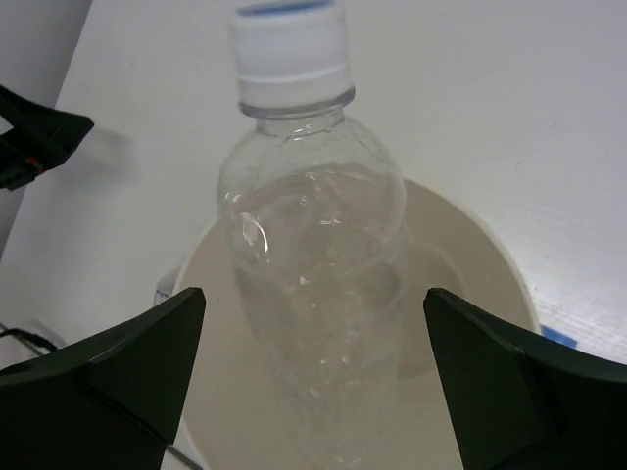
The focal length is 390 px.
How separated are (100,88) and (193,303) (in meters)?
0.591

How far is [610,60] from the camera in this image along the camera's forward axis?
37.0cm

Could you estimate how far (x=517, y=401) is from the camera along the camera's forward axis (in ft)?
0.265

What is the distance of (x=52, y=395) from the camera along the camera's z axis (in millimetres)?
66

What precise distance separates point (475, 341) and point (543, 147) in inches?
13.96

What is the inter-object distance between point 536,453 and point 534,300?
34.4cm

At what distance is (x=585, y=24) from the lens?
0.379 metres

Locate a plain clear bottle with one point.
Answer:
(313, 256)

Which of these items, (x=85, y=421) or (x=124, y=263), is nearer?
(x=85, y=421)

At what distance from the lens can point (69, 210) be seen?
58.4 cm

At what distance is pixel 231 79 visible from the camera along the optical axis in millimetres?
508

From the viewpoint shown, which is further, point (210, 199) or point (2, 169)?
point (210, 199)

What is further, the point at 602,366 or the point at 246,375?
the point at 246,375

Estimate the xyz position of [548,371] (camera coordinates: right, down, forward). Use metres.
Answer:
(0.042, 0.024, 0.071)

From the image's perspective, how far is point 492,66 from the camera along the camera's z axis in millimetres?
404

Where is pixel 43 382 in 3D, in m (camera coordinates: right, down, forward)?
(-0.047, 0.024, 0.065)

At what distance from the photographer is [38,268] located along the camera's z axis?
0.595 m

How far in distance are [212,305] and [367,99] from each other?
313 millimetres
